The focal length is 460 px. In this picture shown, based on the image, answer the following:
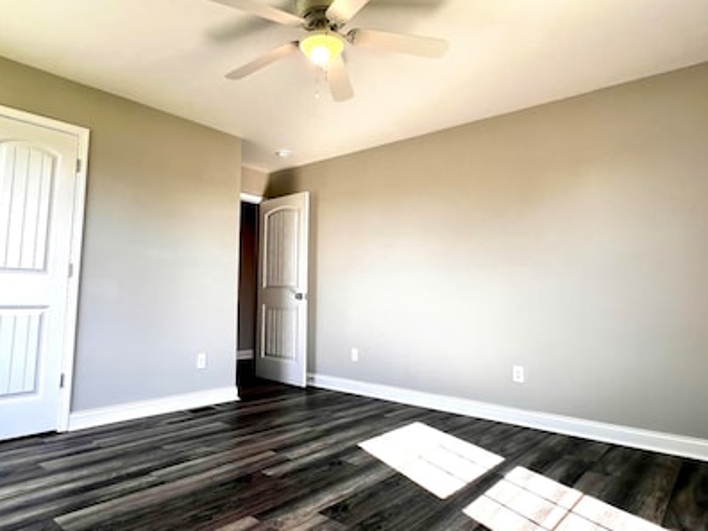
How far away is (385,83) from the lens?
3.32 m

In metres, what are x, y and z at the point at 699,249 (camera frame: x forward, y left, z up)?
(3.23, -2.16, 0.12)

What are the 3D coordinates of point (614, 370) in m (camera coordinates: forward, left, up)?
(3.47, -1.76, -0.72)

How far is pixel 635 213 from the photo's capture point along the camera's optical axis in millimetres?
3433

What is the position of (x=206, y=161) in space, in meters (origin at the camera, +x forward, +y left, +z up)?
(4.08, 1.39, 0.97)

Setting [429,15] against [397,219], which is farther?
[397,219]

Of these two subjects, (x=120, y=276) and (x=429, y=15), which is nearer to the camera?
(x=429, y=15)

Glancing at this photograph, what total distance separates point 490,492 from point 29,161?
3467 millimetres

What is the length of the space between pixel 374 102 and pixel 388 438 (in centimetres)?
253

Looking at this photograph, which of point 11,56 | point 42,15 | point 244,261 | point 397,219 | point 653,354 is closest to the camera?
point 42,15

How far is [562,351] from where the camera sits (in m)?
3.67

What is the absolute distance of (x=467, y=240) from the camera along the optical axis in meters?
4.15

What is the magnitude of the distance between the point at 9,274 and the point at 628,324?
13.8 feet

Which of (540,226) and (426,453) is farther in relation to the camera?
(540,226)

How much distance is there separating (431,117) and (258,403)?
2.98 m

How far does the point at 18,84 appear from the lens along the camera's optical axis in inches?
112

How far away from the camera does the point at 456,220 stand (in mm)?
4227

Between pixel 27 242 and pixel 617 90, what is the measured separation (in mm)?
4318

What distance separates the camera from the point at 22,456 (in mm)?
2540

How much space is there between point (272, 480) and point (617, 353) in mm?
2518

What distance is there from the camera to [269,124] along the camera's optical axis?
4.06 meters

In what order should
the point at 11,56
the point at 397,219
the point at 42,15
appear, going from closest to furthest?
1. the point at 42,15
2. the point at 11,56
3. the point at 397,219

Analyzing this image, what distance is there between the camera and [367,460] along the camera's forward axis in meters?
2.80
